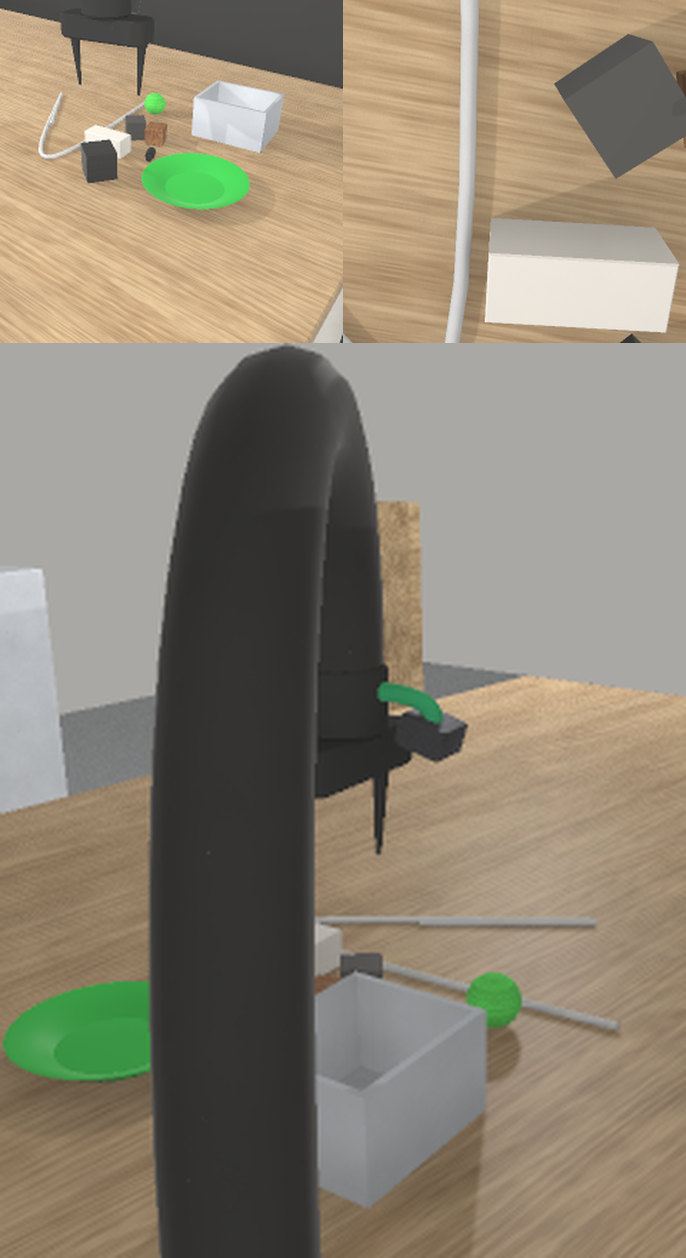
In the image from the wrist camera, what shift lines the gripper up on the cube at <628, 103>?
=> right: 26 mm / up: 39 mm
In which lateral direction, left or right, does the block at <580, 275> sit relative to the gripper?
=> right
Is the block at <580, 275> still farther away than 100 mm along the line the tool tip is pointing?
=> no
